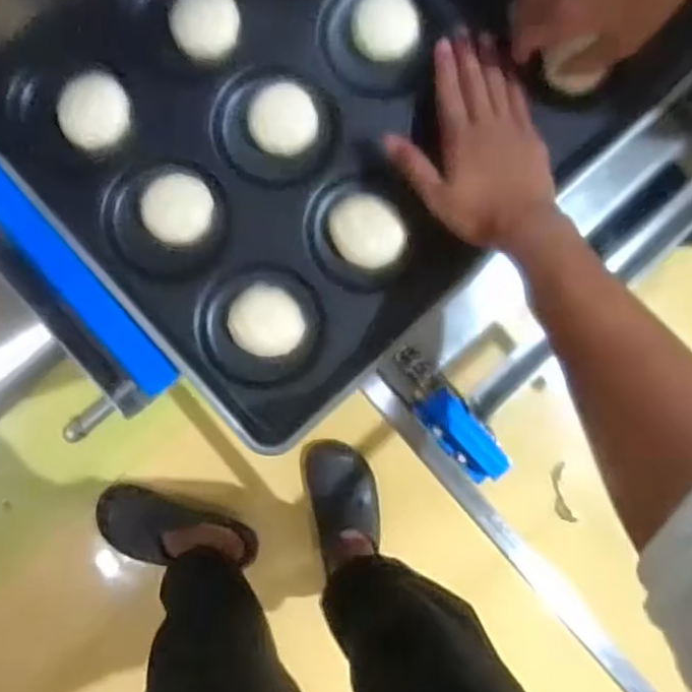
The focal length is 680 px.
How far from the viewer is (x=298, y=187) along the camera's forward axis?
55.3 centimetres

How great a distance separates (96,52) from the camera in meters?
0.531

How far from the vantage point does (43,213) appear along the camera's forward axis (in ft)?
1.694

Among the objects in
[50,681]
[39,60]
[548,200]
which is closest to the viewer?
[548,200]

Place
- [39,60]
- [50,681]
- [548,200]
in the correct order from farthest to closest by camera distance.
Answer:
[50,681] > [39,60] > [548,200]

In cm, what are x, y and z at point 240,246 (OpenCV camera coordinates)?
(-8.7, -8.3, 55.5)

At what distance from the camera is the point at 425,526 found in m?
1.272

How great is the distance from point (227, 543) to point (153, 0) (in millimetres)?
977

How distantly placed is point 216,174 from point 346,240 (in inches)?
4.71

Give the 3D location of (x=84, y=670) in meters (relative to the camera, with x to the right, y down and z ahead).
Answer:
(-0.488, 0.597, 1.352)

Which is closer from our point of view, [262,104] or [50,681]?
[262,104]

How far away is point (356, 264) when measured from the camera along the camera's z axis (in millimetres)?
559

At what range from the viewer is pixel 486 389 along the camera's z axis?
59.2cm

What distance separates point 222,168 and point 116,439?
2.780ft

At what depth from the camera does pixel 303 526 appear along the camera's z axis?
1268 millimetres

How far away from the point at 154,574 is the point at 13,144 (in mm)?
971

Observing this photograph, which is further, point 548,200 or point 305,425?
point 305,425

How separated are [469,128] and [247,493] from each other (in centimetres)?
92.7

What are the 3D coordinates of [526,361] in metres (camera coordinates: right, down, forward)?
(0.152, 0.011, 0.582)

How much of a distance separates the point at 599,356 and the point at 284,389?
251 mm

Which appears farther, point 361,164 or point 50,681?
point 50,681

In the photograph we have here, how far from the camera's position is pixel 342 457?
1218mm

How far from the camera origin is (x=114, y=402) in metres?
0.532
